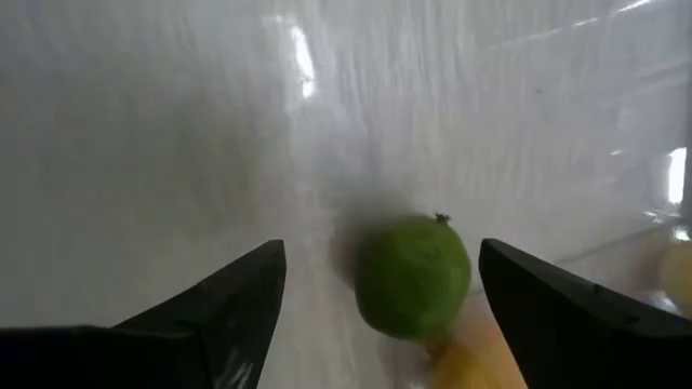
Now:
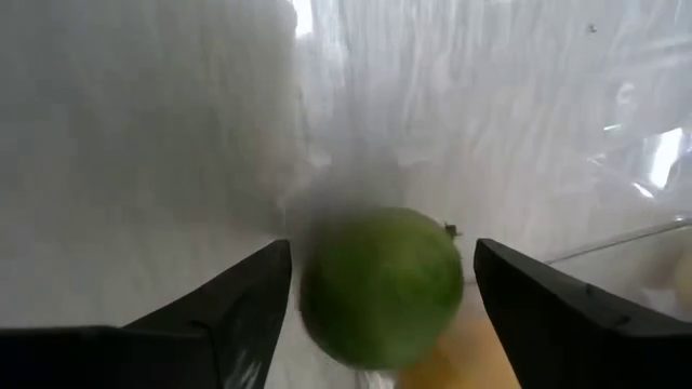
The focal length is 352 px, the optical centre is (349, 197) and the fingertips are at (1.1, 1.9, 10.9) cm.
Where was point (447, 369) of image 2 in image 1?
[465, 353]
